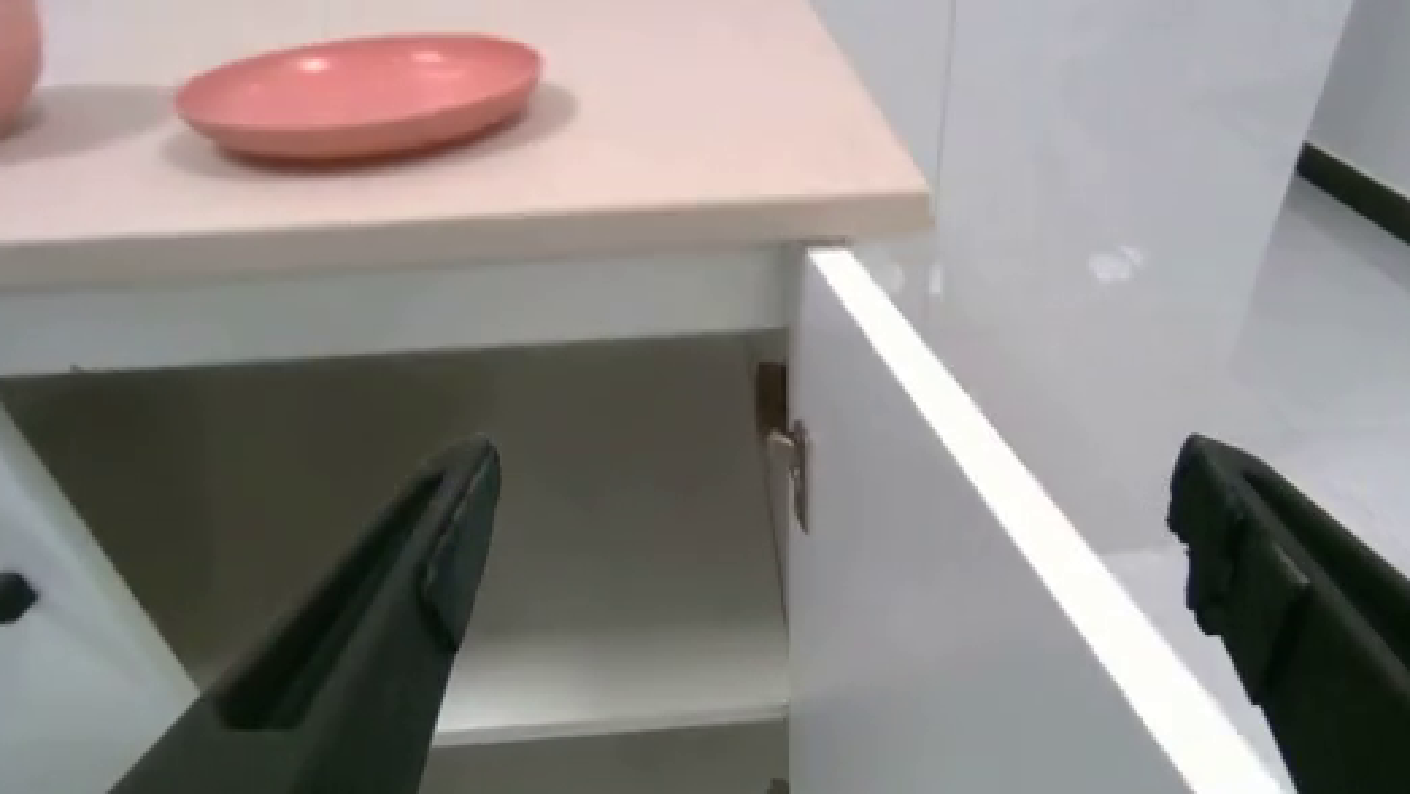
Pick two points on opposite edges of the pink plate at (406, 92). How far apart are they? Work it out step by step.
True span ≈ 15.1 cm
Opposite edges: (183, 120), (537, 76)
Span in the image = √((537 - 183)² + (120 - 76)²) = 357 px
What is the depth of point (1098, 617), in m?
0.19
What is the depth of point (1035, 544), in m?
0.21
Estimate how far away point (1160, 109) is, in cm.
90.8
